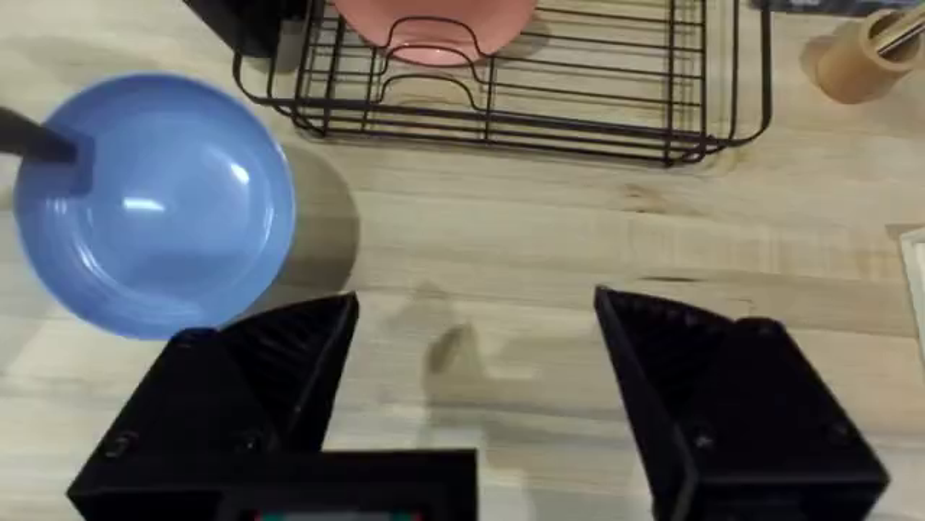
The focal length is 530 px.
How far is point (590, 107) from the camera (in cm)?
49.1
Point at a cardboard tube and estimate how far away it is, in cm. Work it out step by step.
Location: (856, 74)
Endpoints: (844, 31), (891, 86)
Span in the image = √((891 - 844)² + (86 - 31)²) = 72 px
Physical span ≈ 6.2 cm
Distance from the camera = focal length × physical span / span in the image = 530 × 6.2 / 72 = 45.6 cm
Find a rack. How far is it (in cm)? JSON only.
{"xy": [614, 81], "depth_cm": 49.7}
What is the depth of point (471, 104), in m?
0.491
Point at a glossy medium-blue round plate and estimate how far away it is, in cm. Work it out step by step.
Location: (155, 222)
Endpoints: (89, 320), (223, 94)
Span in the image = √((223 - 89)² + (320 - 94)²) = 263 px
Physical span ≈ 17.4 cm
Distance from the camera = focal length × physical span / span in the image = 530 × 17.4 / 263 = 35.1 cm
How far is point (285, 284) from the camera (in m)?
0.457
